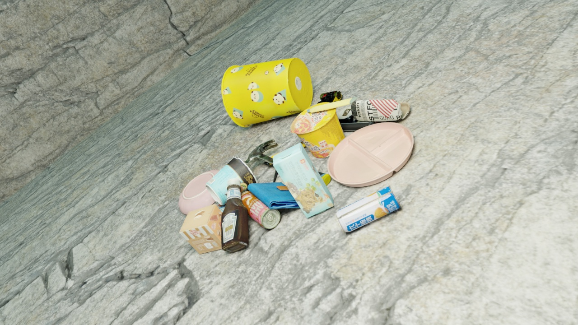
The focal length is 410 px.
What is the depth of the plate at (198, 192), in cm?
134.9
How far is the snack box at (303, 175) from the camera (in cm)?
98.1
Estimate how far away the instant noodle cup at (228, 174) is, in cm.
119.4
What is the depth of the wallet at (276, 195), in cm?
107.9
